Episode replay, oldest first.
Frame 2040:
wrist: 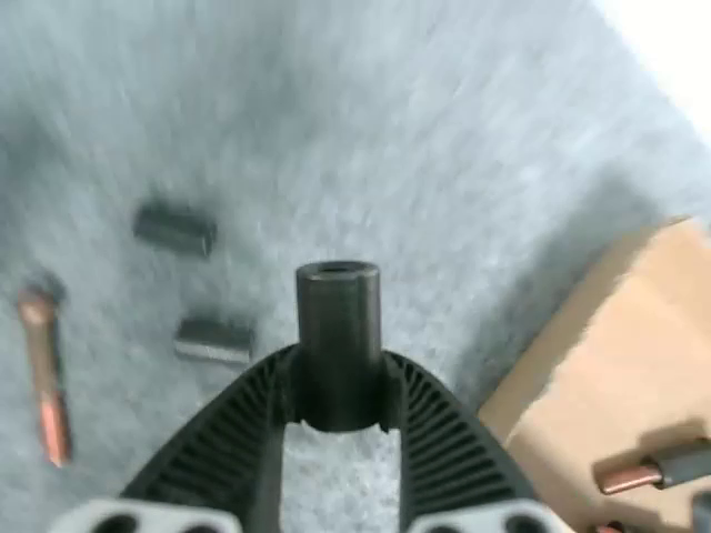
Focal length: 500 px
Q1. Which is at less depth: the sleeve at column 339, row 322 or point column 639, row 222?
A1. sleeve at column 339, row 322

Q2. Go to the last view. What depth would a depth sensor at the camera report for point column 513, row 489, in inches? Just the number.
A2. 3.1

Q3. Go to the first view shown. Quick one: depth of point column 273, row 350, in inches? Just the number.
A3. 9.6

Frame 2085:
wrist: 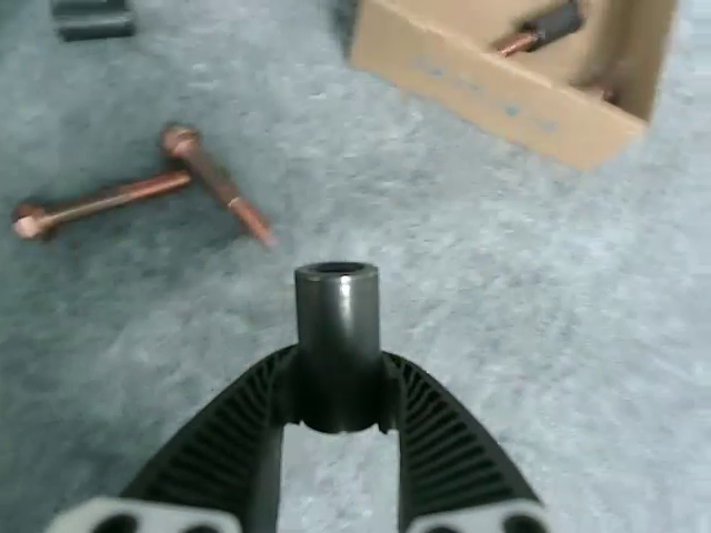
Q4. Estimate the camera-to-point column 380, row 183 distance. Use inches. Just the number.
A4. 10.4

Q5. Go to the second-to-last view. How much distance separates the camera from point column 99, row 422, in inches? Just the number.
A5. 8.9

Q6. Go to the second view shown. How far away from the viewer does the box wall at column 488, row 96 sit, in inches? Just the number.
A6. 10.3

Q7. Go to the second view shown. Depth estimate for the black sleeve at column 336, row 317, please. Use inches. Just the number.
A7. 4.0

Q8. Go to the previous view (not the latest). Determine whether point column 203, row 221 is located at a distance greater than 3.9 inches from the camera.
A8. yes

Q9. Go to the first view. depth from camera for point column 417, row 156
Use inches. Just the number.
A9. 10.6

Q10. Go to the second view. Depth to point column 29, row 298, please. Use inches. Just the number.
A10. 8.6

